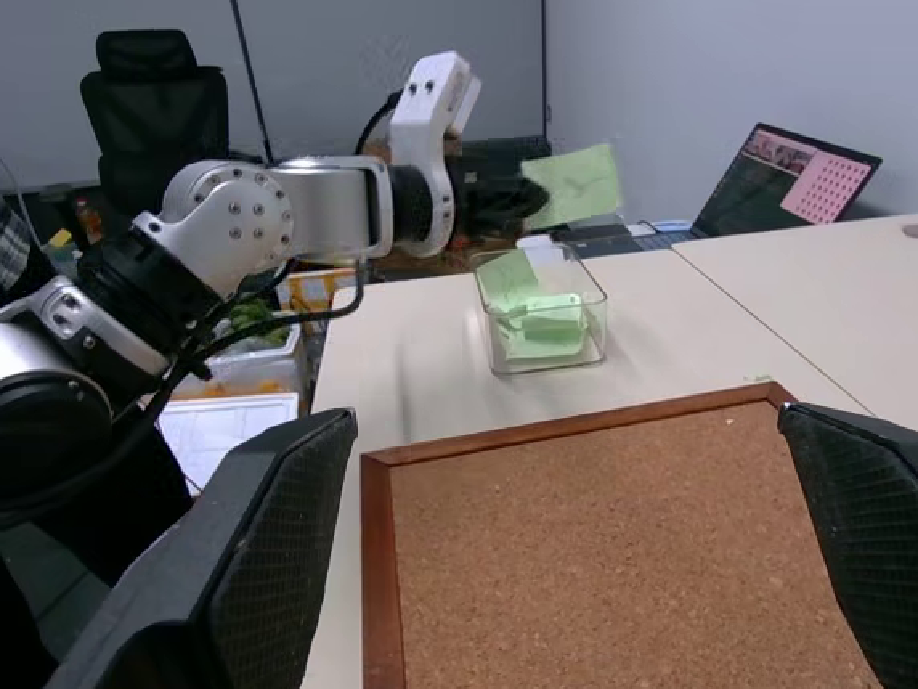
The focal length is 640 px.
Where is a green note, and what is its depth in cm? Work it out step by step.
Position in the image: (583, 183)
Edge pixels: (563, 156), (577, 219)
Apparent size = √((577 − 563)² + (219 − 156)²) = 65 px
Real size ≈ 4.4 cm
Distance from the camera = focal length × real size / apparent size = 640 × 4.4 / 65 = 43.3 cm
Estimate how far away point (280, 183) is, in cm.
32.9
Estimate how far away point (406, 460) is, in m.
0.397
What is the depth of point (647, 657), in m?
0.267
